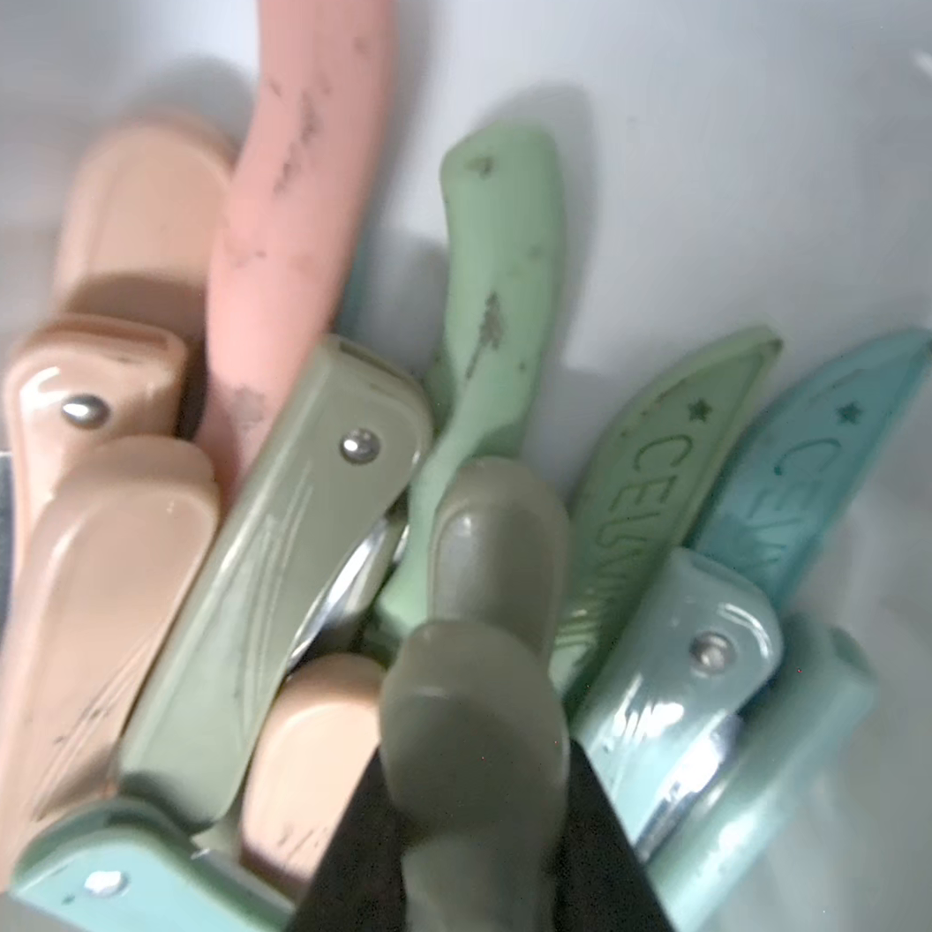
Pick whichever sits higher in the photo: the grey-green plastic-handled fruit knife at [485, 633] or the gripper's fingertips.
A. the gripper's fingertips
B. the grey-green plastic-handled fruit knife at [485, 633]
B.
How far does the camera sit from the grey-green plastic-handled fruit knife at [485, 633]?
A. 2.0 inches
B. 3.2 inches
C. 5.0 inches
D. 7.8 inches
B.
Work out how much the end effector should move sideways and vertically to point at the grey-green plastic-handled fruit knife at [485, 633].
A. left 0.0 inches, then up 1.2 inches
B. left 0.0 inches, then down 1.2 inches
A.
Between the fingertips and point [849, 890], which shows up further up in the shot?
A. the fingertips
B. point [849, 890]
A.
